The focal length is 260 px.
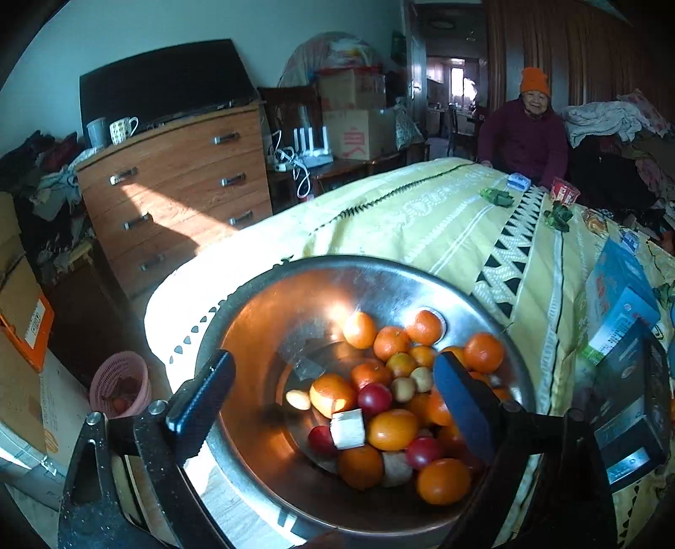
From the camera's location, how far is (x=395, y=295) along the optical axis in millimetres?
300

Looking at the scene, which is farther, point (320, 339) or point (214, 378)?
point (320, 339)

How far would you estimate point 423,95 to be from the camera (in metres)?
1.953

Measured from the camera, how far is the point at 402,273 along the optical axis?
297 millimetres

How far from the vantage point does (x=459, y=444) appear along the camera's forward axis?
0.159 metres

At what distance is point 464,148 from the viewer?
3.659 meters

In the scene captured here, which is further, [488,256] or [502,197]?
[502,197]

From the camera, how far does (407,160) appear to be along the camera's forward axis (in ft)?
6.430

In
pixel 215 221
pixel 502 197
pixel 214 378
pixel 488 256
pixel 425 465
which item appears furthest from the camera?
pixel 215 221

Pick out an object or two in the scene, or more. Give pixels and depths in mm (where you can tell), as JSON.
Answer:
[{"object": "seated person", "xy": [527, 135], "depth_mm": 999}, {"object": "wide steel bowl", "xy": [380, 270], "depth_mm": 297}, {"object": "whitish chunk", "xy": [348, 429], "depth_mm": 166}, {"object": "wooden dresser", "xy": [177, 186], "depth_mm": 787}, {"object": "black box", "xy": [629, 406]}, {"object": "yellow patterned cloth", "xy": [422, 211], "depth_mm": 565}]

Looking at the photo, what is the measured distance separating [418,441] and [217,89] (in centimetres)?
134.6

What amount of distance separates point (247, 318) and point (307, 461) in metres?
0.133

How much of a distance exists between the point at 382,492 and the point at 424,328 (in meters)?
0.168

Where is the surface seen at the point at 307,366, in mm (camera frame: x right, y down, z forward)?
(-31, 88, 257)

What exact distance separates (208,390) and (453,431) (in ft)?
0.615

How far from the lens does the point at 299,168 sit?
1.189 meters

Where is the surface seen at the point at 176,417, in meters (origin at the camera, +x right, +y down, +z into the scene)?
(-0.050, 0.042, 0.061)

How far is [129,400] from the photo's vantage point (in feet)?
2.159
